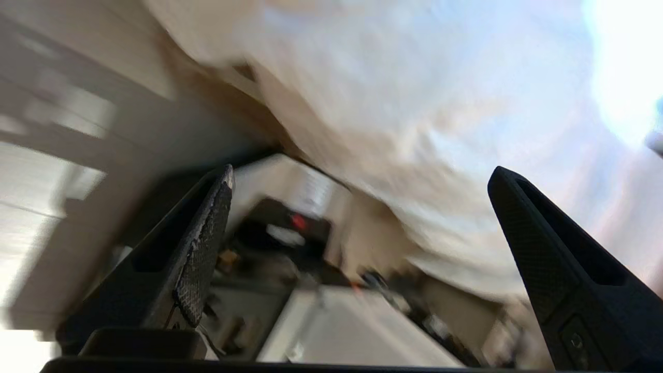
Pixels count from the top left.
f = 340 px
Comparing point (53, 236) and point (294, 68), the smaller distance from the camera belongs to point (294, 68).
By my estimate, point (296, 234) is 780 millimetres from the camera.
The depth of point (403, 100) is 373 millimetres.
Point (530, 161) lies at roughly 613 millimetres from the camera.
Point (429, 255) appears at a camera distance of 929 millimetres.
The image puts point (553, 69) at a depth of 487 millimetres.
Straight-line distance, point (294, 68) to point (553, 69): 394 millimetres.
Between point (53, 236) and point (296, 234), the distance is 515 millimetres.
